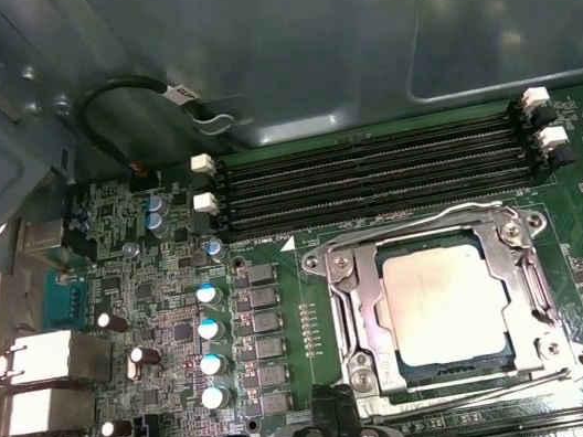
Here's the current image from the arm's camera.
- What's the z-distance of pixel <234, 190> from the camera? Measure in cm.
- Around 20.1 cm.
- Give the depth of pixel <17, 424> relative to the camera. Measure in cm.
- Its depth is about 15.1 cm.
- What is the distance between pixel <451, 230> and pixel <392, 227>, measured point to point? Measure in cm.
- It comes to 2.4 cm.
